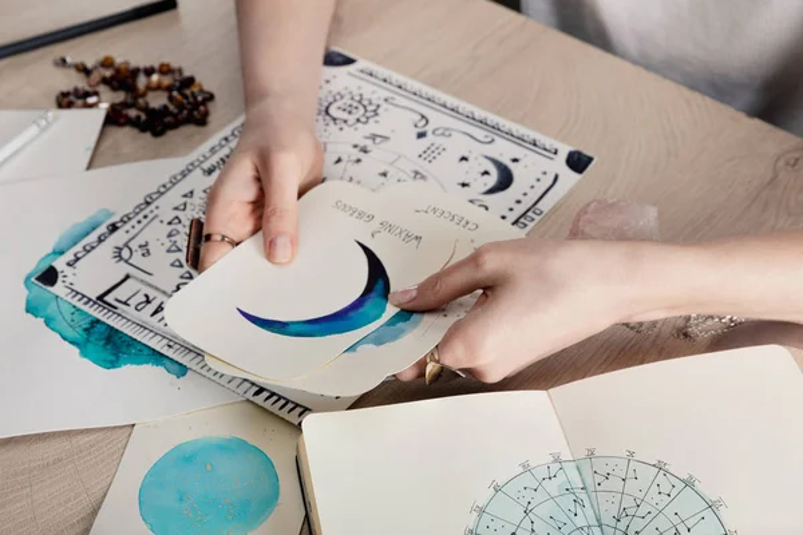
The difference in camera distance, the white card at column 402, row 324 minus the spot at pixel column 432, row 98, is -19 cm.
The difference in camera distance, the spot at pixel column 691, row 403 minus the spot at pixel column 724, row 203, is -14 cm.
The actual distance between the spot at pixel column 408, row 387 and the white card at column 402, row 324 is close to 4 cm.
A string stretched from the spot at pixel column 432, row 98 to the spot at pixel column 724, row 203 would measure 23 cm.
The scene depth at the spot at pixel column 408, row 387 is 72 cm.
